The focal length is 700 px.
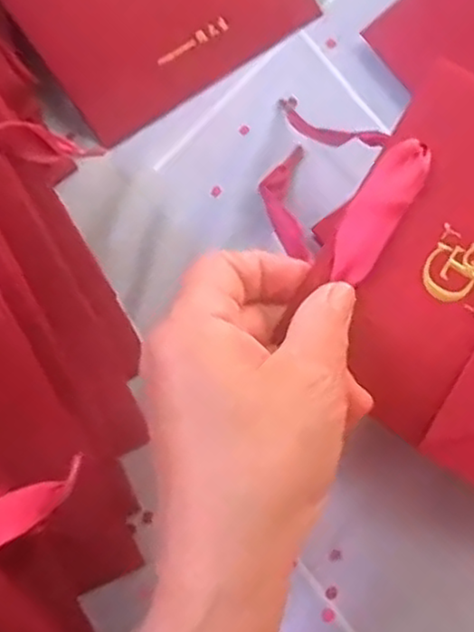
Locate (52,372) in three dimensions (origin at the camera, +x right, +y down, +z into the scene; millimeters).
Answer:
(-70, 22, 287)

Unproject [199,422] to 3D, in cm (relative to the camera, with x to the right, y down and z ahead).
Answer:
(-1.0, 3.1, 20.6)

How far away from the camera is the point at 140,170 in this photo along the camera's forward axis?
364 mm

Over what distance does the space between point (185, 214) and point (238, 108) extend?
0.067 metres

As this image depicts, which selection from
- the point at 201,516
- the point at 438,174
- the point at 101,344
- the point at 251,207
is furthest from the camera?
the point at 251,207

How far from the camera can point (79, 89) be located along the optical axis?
1.223 feet

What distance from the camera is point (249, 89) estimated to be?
376mm

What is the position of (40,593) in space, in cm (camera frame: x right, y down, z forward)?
(-7.3, 10.6, 27.9)

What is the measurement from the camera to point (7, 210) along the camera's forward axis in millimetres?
287

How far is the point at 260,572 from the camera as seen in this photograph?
0.196 meters

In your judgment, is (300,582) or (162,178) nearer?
(300,582)

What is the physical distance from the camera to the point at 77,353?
29.9 centimetres

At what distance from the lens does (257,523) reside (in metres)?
0.198

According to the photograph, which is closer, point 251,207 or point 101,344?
point 101,344

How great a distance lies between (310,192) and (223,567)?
204 millimetres

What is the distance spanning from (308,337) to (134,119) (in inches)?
7.71

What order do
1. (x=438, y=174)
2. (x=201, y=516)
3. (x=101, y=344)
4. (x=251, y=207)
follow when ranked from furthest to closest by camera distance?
1. (x=251, y=207)
2. (x=101, y=344)
3. (x=438, y=174)
4. (x=201, y=516)

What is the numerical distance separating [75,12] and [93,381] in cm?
19.1

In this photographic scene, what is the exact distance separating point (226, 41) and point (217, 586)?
0.287 m

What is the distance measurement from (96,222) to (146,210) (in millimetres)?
24

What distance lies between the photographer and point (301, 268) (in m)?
0.264

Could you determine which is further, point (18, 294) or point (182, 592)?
point (18, 294)

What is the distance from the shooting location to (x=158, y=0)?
373 mm
